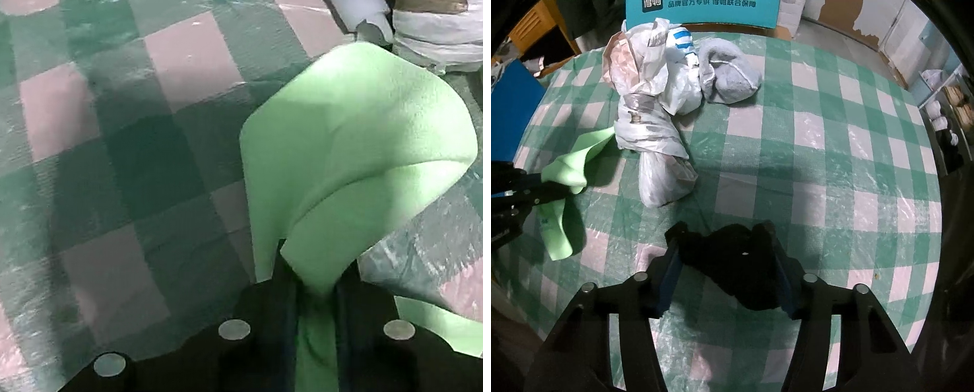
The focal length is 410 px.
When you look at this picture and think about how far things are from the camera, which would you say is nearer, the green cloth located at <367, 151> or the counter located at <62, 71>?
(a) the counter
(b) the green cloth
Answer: b
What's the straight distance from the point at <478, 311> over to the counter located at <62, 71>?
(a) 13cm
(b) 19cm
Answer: b
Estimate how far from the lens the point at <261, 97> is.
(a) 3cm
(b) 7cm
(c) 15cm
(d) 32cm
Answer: c
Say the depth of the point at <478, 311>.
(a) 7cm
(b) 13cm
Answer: b
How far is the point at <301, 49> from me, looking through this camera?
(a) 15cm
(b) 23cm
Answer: a
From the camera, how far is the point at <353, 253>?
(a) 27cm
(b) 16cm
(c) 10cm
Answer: c
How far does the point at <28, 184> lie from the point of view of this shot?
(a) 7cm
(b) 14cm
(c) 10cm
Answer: b
